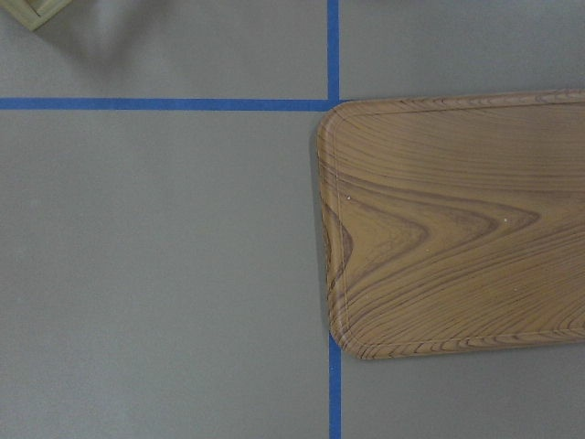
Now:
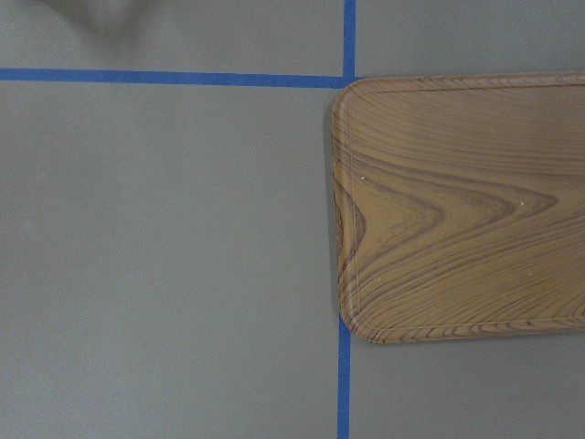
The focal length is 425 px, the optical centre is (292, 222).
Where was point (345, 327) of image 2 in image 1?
[335, 344]
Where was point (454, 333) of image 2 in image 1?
[442, 348]
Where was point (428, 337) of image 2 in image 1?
[416, 352]
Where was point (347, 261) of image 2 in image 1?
[336, 279]
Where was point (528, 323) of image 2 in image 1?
[514, 337]
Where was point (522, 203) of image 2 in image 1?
[505, 219]
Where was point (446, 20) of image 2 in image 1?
[427, 43]
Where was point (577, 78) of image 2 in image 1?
[555, 96]
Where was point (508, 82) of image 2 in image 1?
[489, 102]
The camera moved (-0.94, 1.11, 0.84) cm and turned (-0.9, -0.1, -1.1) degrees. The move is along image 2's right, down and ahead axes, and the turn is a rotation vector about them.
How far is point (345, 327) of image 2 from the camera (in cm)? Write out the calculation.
In image 1: (335, 344)
Lens distortion: small
Without the rotation = (335, 344) rotated by (0.9, 0.1, 1.1) degrees = (333, 338)
Disparity in x = 333 - 345 = -12 px
Pixels from centre = 333 - 292 = 41 px
Depth = (focal length · move right - pixels from centre · move ahead) / disparity = (425 · (-0.94) - 41 · 0.84) / (-12) = (-399.5 - 34.44) / (-12) = -433.94 / (-12) = 36.2 cm
